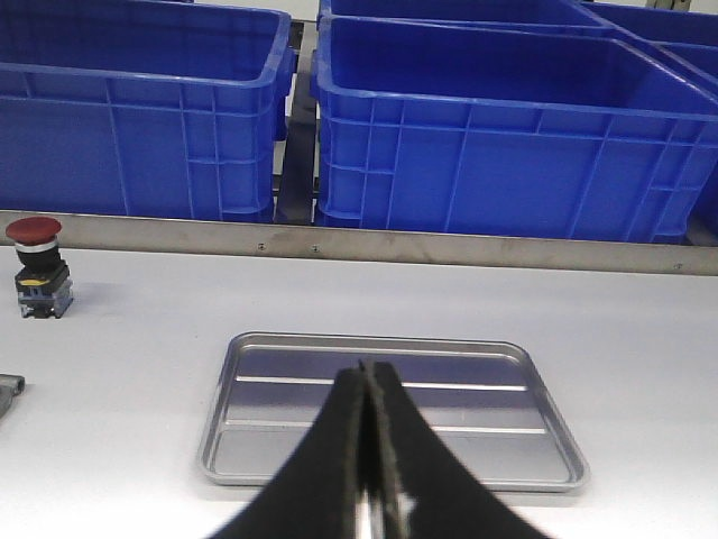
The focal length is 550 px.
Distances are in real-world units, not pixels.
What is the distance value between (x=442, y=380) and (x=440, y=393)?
1.6cm

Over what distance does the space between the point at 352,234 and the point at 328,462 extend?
0.507 metres

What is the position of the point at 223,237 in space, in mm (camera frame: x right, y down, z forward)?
(-138, -20, 579)

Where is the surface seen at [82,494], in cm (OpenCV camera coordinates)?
(-15.2, 13.2, 30.9)

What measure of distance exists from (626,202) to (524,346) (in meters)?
0.221

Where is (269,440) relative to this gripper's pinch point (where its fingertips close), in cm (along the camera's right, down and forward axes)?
(-5.8, 8.5, 23.7)

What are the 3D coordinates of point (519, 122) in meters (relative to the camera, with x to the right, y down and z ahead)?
(0.156, -0.127, 0.528)

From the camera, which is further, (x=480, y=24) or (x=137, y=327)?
(x=480, y=24)

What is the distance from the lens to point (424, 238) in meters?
0.588

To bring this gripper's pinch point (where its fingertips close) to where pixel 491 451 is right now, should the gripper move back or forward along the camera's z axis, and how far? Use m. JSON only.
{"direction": "forward", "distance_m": 0.243}

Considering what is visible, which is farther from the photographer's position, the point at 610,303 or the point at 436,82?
the point at 436,82

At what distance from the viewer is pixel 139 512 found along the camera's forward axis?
30.2cm

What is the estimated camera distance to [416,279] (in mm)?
565

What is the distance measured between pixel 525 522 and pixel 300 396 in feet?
1.115

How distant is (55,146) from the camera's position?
1.741ft

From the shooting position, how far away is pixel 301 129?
31.64 inches

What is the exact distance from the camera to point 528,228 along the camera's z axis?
599mm

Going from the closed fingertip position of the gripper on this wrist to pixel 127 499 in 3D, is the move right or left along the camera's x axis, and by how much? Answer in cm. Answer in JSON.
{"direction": "left", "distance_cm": 12.9}

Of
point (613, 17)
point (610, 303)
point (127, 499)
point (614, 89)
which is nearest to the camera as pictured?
point (127, 499)

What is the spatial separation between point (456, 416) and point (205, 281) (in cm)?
27.1

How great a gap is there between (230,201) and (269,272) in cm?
8.5

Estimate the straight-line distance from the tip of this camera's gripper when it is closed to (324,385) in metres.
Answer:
0.296

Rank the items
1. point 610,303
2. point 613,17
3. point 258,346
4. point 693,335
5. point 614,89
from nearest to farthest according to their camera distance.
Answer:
point 258,346, point 693,335, point 610,303, point 614,89, point 613,17

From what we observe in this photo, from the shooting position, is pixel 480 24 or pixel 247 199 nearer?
pixel 247 199

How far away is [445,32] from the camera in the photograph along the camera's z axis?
77.6 cm

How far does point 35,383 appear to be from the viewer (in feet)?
1.270

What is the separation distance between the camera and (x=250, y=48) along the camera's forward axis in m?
0.779
